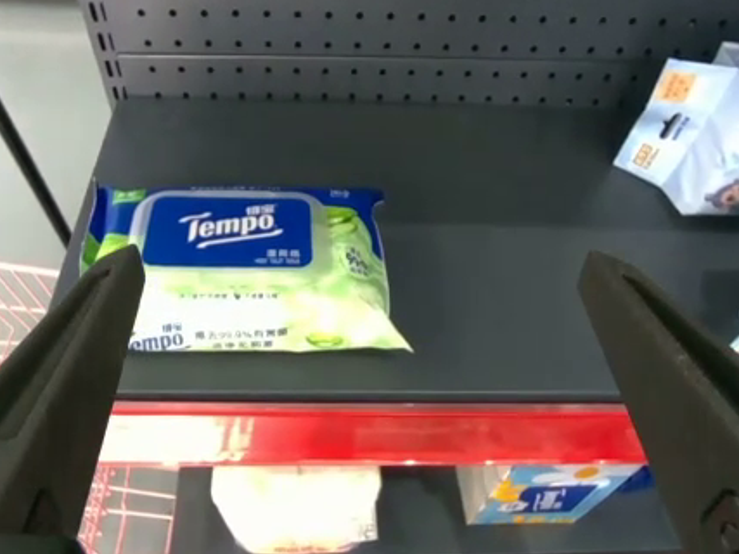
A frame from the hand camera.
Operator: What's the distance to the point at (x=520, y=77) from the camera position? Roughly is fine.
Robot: 0.50 m
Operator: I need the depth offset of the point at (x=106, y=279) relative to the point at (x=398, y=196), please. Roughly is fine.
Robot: -0.33 m
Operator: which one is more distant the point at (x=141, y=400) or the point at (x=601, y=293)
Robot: The point at (x=141, y=400)
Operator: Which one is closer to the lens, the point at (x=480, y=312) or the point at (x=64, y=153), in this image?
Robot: The point at (x=480, y=312)
